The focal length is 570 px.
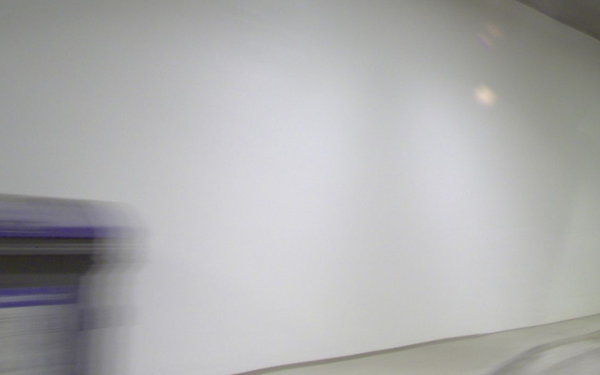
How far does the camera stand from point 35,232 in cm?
318

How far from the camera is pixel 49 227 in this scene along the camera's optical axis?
127 inches

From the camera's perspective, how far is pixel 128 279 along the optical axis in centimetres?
457

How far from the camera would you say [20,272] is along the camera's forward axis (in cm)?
309

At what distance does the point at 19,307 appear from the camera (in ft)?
10.3

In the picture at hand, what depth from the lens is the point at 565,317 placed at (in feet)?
27.1

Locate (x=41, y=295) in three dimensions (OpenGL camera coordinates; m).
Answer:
(-1.40, -0.58, -3.21)

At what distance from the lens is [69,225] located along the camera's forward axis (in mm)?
3281

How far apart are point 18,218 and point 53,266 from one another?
31cm

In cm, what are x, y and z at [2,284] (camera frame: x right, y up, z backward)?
(-154, -50, -307)

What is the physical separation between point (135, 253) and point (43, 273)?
1.43 meters

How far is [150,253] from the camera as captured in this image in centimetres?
468

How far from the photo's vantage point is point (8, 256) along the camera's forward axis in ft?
10.2

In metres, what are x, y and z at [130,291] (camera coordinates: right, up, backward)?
(-1.33, -0.80, -4.60)
